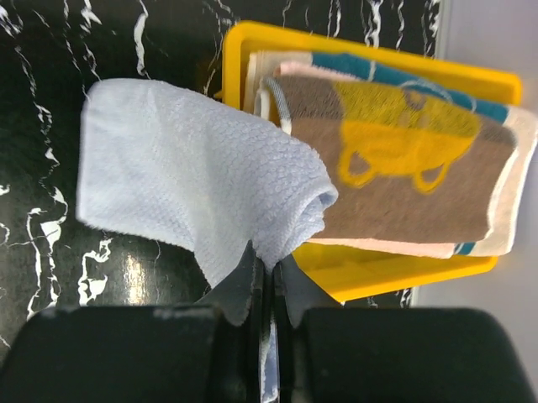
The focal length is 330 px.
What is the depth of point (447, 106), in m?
0.286
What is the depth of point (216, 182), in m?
0.146
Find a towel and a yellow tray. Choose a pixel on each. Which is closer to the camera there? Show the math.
Towel: pixel (417, 163), depth ~ 28.4 cm
Yellow tray: pixel (350, 273), depth ~ 37.5 cm
Comparison: 28.4 < 37.5
Answer: towel
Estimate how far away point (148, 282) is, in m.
0.312
